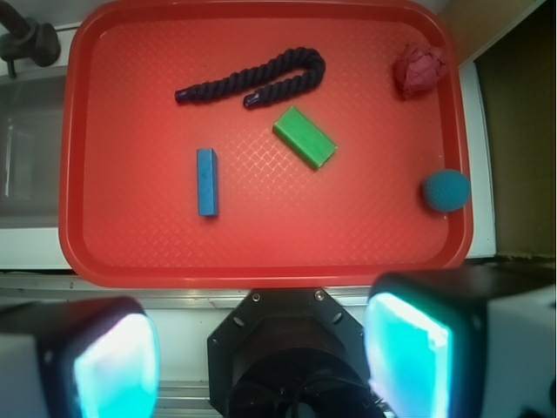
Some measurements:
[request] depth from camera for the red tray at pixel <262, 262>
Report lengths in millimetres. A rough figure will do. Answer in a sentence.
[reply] The red tray at pixel <262, 262> appears at a camera distance of 284mm.
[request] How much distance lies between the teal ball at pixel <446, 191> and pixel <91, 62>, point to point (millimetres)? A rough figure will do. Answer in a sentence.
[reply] Measured point to point, the teal ball at pixel <446, 191> and pixel <91, 62> are 386mm apart.
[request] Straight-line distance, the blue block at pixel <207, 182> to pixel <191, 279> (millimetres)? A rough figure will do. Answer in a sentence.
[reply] The estimated distance from pixel <191, 279> to the blue block at pixel <207, 182> is 93mm.
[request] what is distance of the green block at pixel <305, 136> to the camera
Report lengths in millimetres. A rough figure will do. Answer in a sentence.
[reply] Relative to the camera, the green block at pixel <305, 136> sits at a depth of 278mm.
